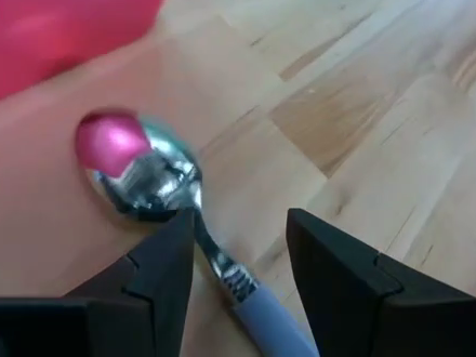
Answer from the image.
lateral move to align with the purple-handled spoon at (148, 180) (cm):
3 left
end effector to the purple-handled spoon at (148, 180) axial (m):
0.01
